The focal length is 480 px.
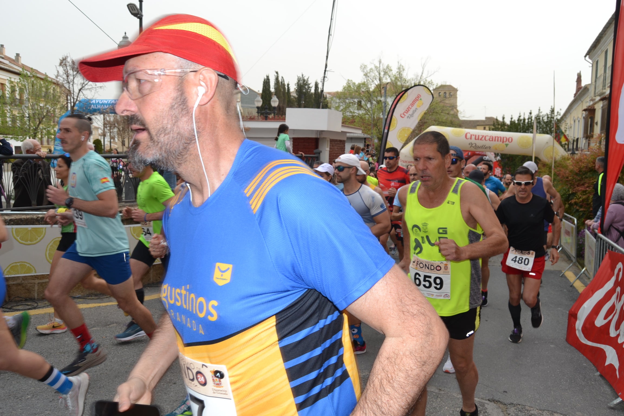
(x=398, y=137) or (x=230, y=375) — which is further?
(x=398, y=137)

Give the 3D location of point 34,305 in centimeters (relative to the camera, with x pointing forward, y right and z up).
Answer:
(627, -364, -127)

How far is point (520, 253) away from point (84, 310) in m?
5.59

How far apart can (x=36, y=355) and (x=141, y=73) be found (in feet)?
9.04

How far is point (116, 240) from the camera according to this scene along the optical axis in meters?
4.50

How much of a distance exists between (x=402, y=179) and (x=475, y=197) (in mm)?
5731

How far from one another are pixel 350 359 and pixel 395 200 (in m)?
4.15

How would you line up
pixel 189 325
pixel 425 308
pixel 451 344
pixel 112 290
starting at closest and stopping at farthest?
pixel 425 308, pixel 189 325, pixel 451 344, pixel 112 290

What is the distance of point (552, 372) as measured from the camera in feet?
15.2

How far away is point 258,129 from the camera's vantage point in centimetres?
2634

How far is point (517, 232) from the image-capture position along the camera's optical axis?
6.12 meters

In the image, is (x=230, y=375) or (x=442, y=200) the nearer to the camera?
(x=230, y=375)

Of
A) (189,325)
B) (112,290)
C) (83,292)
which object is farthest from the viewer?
(83,292)

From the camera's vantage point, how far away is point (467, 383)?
348 cm

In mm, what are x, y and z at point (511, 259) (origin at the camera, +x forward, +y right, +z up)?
(6020, 2503, -652)

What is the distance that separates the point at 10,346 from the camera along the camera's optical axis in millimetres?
3062

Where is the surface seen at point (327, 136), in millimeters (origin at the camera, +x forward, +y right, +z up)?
(21094, 698, 3167)

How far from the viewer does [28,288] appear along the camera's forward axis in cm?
644

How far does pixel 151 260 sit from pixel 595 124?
47443mm

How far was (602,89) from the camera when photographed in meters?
40.3

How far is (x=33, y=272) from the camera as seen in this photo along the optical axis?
6375 millimetres

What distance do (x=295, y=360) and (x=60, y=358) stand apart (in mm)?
4293

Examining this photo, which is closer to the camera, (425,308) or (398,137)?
(425,308)
